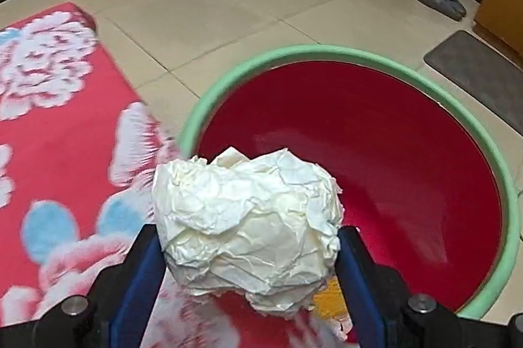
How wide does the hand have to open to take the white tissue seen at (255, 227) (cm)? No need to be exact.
approximately 5cm
